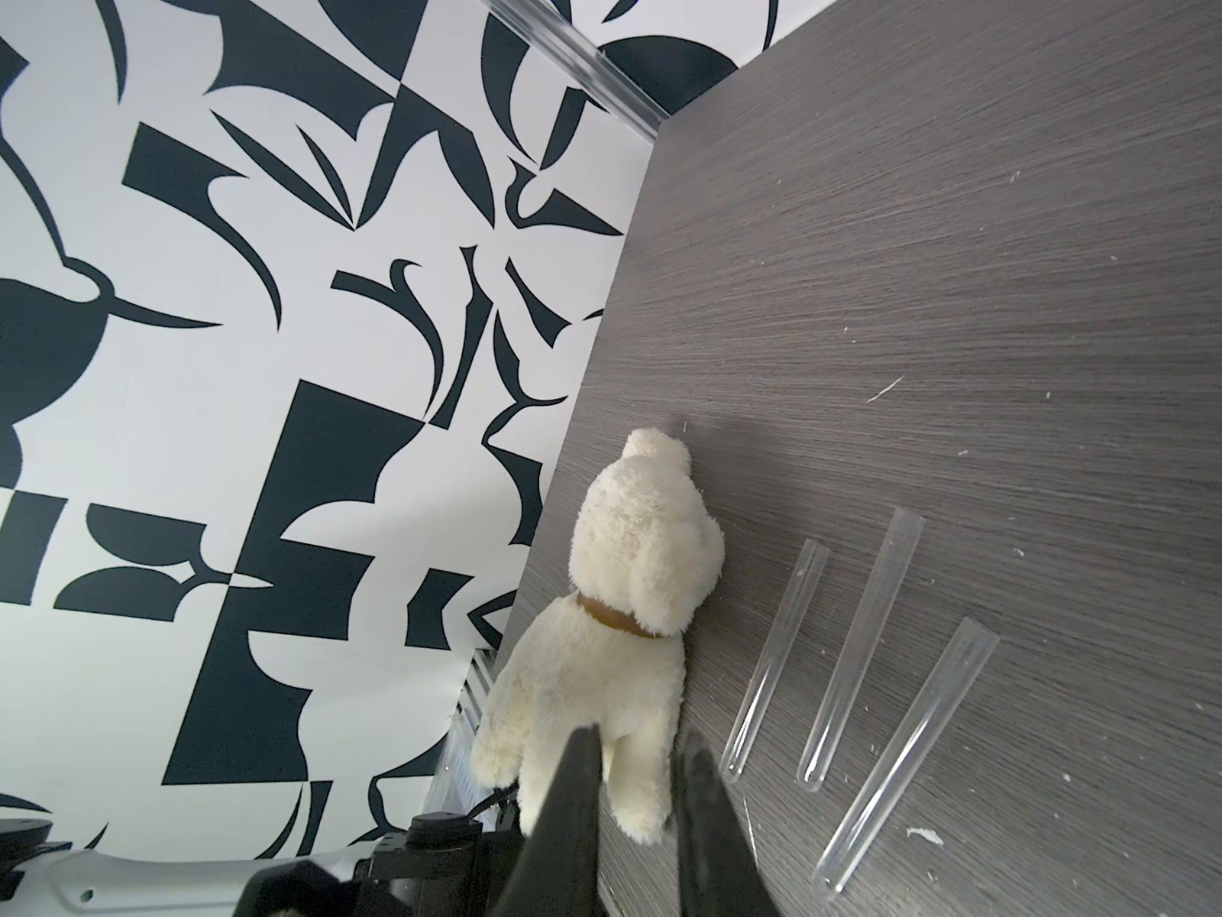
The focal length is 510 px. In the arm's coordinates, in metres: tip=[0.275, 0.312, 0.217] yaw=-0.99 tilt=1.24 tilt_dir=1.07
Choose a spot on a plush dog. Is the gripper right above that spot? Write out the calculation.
Plush dog: at (623, 603)
Going straight down, the gripper lands at: (1078, 774)
Error right in the picture: about -0.183 m
Error up in the picture: about 0.086 m
Picture right, in the arm's axes = (cos(yaw), sin(yaw)) = (cos(-0.99), sin(-0.99)) = (0.549, -0.836)
Picture up, in the arm's axes = (-sin(yaw), cos(yaw)) = (0.836, 0.549)
Move = error right * picture right + error up * picture up = -0.183 * (0.549, -0.836) + 0.086 * (0.836, 0.549) = (-0.029, 0.200) m
Target = tip + move = (0.275, 0.312) + (-0.029, 0.200) = (0.246, 0.512) m
Length of the move = sqrt((-0.029)^2 + 0.200^2) = 0.202 m
Lined up (within 0.02 m)? 0.202 >= 0.02, so no
